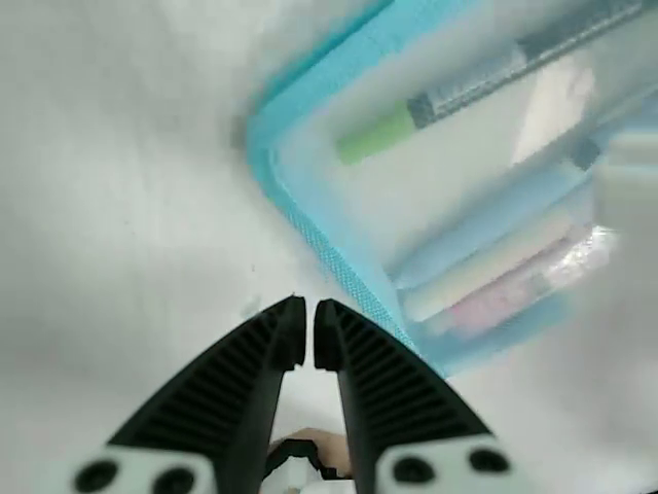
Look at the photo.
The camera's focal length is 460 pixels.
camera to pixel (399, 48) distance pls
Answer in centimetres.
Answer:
15.5 centimetres from the camera.
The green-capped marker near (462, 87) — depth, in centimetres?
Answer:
Roughly 16.2 centimetres from the viewpoint.
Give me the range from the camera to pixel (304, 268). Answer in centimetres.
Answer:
Estimated at 19.8 centimetres.
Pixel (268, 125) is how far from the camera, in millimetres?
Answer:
The camera is 166 millimetres from pixel (268, 125).
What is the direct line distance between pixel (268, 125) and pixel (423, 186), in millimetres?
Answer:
I'd say 64 millimetres.
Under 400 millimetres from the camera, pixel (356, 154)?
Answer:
yep
